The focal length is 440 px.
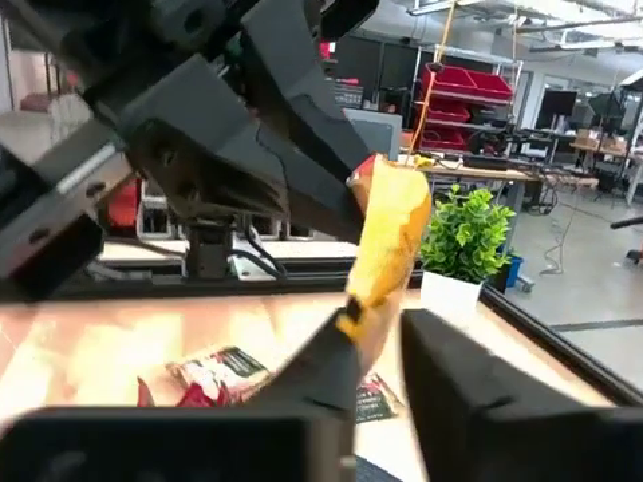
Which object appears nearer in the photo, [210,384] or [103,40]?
[103,40]

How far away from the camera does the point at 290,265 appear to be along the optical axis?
59.1 centimetres

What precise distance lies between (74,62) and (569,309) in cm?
291.3

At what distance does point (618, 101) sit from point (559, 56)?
2.521 feet

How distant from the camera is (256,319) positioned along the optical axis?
0.49 metres

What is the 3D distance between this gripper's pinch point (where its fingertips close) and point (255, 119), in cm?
6.4

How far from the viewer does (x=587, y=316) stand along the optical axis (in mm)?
2475

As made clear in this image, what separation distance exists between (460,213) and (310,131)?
38.5 cm

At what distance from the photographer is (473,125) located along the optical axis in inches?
141.34

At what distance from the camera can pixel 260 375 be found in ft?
1.29

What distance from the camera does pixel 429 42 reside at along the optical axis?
4109 millimetres

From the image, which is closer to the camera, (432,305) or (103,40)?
(103,40)

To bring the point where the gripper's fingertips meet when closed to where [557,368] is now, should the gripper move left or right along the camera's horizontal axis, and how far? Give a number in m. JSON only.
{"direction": "right", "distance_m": 0.241}

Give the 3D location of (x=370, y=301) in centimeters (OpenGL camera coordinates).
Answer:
(1.1, -1.3, -9.5)

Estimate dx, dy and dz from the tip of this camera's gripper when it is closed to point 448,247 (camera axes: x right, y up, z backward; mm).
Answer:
(125, 12, -363)

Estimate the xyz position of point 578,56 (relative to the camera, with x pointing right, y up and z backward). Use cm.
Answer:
(271.6, 194.9, -443.9)

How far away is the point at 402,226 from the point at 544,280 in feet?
10.66

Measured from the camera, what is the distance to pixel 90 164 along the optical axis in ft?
0.42

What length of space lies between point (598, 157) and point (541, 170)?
2.35 m

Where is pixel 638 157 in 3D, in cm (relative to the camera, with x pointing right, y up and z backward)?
(326.4, 86.2, -429.1)

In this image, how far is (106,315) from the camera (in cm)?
45.9

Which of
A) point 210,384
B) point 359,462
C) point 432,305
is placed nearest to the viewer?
point 359,462

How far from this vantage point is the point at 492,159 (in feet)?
9.35

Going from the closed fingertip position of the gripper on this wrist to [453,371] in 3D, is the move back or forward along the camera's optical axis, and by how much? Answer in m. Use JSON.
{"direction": "back", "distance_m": 0.042}

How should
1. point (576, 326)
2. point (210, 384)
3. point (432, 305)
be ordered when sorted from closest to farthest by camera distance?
point (210, 384) < point (432, 305) < point (576, 326)

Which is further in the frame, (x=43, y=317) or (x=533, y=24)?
(x=533, y=24)
